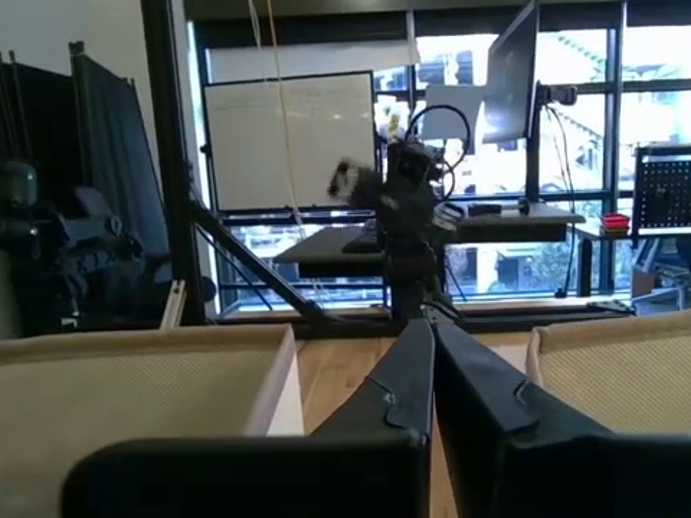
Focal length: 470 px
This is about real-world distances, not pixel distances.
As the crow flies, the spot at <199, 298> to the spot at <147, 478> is 78.6 cm.
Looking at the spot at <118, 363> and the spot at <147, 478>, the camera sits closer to the spot at <147, 478>.
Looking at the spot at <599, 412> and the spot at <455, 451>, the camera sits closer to the spot at <455, 451>.
